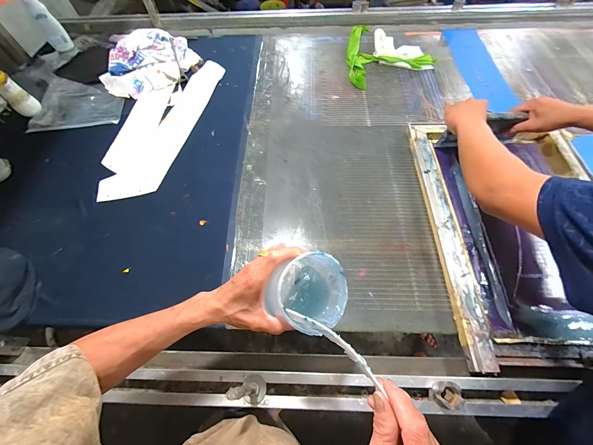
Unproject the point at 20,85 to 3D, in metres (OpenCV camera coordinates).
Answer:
(-0.726, -0.360, 0.685)

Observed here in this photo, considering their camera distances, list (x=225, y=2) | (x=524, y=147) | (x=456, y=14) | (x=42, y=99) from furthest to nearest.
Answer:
(x=225, y=2)
(x=456, y=14)
(x=42, y=99)
(x=524, y=147)

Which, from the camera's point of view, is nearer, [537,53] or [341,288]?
[341,288]

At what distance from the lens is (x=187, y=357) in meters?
0.463

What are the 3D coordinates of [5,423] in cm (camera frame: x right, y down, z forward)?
(-24.2, 16.7, 21.7)

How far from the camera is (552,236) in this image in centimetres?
28.7

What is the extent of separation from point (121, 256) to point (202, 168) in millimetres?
273

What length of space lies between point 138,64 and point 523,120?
1.010 metres

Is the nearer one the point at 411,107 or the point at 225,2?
the point at 411,107

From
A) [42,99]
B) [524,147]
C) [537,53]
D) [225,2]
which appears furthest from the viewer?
[225,2]

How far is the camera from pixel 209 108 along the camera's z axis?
0.765 meters

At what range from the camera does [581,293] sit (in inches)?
10.72

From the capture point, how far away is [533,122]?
548 mm

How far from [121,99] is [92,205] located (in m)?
0.361

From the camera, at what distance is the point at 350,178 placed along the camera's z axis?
0.634 meters

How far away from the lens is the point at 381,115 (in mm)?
737

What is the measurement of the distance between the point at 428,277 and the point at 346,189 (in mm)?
258

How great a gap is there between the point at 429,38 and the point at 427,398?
1065mm

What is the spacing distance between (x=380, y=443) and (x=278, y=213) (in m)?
0.438

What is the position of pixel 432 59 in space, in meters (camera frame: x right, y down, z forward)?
(0.439, -0.525, 0.837)

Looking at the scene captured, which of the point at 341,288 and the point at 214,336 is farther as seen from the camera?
the point at 214,336

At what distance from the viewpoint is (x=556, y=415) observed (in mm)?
373

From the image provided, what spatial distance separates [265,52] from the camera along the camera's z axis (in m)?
0.875
